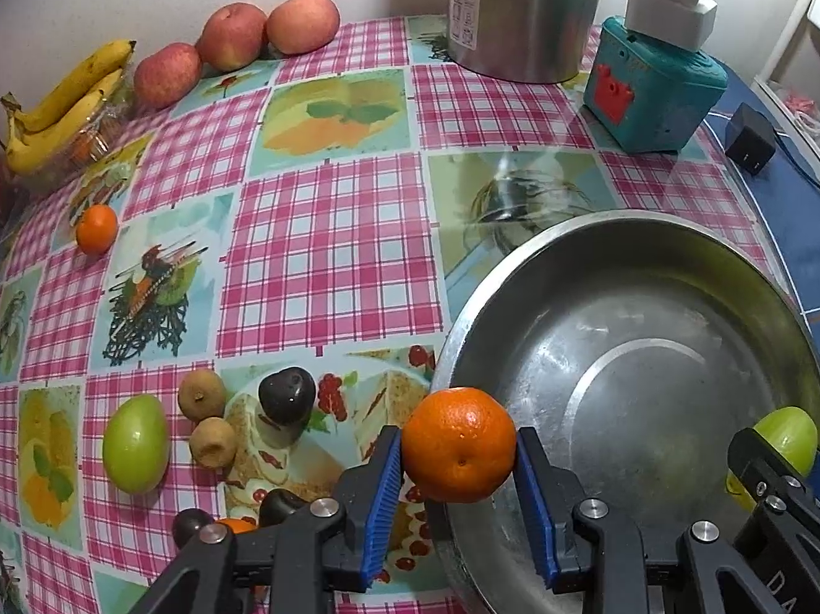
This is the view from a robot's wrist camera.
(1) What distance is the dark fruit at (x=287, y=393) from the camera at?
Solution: 15.1 cm.
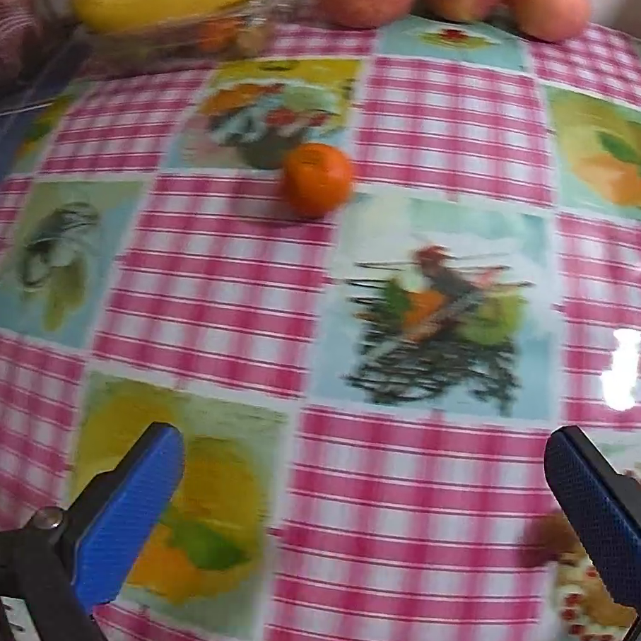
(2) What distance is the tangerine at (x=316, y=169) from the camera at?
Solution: 20.8 cm.
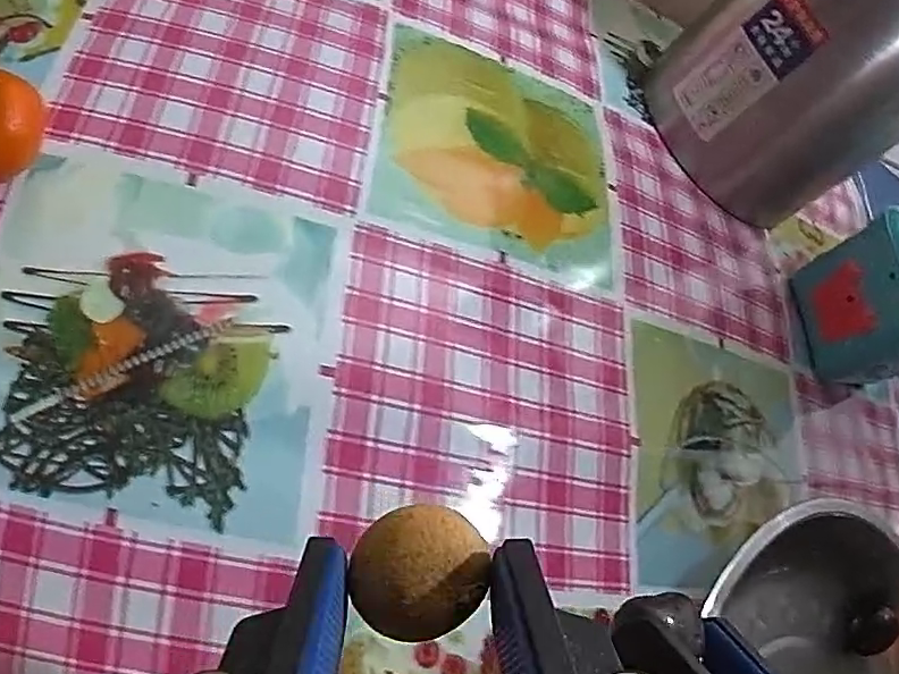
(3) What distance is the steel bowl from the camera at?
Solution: 28.8 cm.
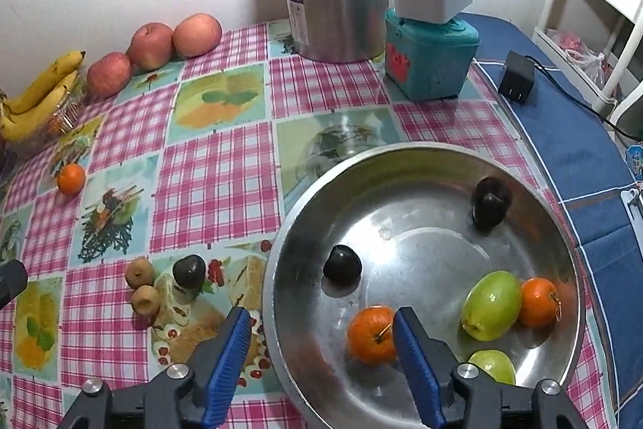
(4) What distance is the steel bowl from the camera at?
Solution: 23.4 cm.
